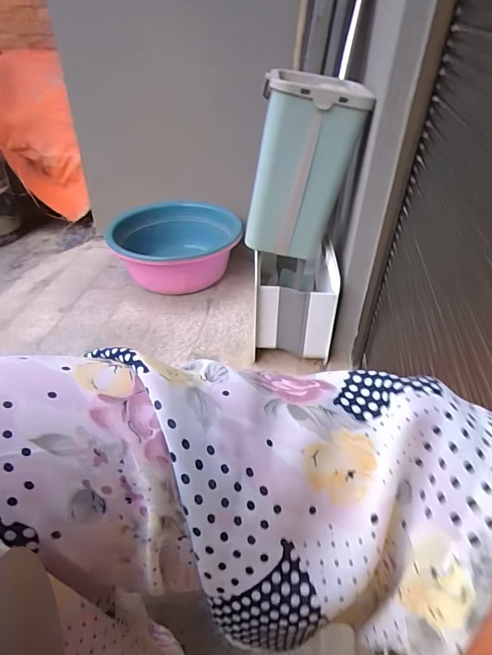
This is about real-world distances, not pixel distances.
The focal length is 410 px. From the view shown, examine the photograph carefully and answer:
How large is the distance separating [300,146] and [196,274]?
545 millimetres

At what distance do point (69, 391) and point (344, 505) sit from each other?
12.2 centimetres

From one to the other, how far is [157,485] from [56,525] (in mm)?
38

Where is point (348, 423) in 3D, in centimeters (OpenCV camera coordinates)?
(4.6, 4.4, 18.6)

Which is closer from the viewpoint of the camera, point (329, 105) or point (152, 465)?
point (152, 465)

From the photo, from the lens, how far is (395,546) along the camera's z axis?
0.582ft

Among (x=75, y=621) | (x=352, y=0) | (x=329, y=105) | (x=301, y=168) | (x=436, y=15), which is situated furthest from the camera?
(x=352, y=0)

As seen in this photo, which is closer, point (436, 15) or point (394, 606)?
point (394, 606)

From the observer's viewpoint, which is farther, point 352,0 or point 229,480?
point 352,0

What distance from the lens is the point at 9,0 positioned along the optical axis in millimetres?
2007

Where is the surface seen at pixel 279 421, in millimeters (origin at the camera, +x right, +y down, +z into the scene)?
(15, 41, 181)

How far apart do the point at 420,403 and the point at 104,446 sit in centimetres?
12.8

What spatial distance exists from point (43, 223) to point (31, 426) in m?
2.02

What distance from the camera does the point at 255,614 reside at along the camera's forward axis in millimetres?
167

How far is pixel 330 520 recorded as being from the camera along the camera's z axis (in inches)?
6.78

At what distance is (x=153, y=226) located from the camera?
5.196 feet

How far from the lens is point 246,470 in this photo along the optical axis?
6.49 inches

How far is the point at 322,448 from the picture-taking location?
6.99 inches

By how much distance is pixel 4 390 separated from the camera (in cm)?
15.7

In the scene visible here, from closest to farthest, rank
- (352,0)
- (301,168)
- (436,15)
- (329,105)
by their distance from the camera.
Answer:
(436,15) → (329,105) → (301,168) → (352,0)

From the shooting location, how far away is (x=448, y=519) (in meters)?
0.15

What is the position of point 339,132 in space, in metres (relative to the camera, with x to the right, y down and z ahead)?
(0.204, -0.427, 0.898)

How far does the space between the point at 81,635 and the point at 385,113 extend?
0.87 meters
